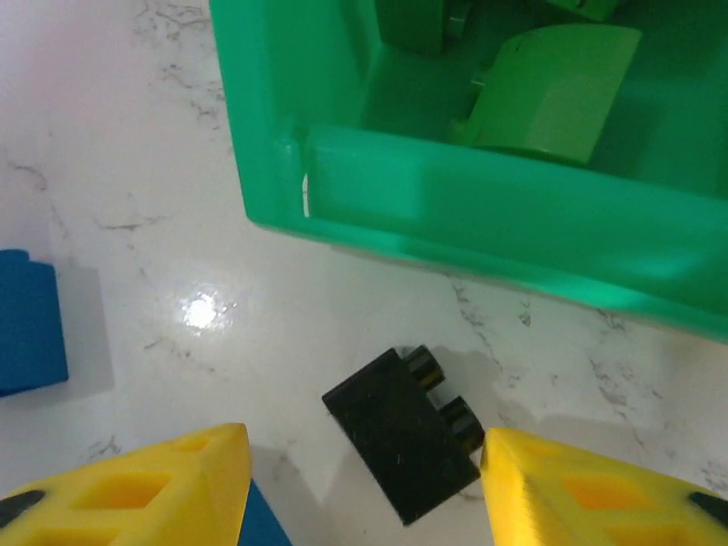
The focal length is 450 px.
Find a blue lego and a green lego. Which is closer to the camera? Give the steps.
Blue lego: pixel (31, 334), depth ≈ 13.0 cm
Green lego: pixel (549, 88), depth ≈ 9.8 cm
Comparison: 9.8 < 13.0
Answer: green lego
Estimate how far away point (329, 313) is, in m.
0.13
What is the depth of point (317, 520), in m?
0.12
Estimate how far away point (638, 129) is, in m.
0.12
